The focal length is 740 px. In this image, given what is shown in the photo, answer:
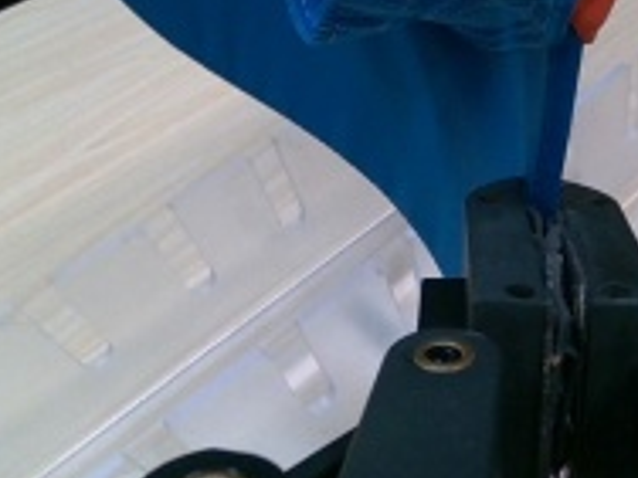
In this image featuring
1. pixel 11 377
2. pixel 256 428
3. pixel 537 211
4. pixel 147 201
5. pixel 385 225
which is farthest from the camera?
pixel 147 201

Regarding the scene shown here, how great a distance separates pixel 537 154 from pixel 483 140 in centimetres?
4.4

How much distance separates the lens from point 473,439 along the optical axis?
0.06 meters

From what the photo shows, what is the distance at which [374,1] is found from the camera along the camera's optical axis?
9.4cm

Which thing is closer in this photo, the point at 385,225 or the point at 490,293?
the point at 490,293

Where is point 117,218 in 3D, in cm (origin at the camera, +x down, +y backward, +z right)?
(-0.9, -34.6, -8.5)

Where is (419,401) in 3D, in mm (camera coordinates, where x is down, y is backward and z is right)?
(15, -66, 9)

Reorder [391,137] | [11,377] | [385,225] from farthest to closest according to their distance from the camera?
1. [385,225]
2. [11,377]
3. [391,137]

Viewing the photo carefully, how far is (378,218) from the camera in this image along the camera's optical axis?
11.97 inches

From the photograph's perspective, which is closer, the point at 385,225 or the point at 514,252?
the point at 514,252

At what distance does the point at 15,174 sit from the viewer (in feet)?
1.25

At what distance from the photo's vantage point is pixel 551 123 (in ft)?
0.29

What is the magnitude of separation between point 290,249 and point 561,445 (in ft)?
0.66

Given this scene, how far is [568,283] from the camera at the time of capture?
87 millimetres

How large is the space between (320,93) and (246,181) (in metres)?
0.08

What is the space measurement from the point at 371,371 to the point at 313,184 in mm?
78

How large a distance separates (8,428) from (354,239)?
0.13m

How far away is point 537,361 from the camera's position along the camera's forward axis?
0.08 metres

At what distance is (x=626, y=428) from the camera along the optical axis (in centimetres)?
7.8

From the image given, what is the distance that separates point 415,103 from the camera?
0.16m

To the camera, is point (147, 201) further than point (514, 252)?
Yes

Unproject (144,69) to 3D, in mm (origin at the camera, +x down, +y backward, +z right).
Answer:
(-93, -424, -92)

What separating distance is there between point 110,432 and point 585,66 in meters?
0.26
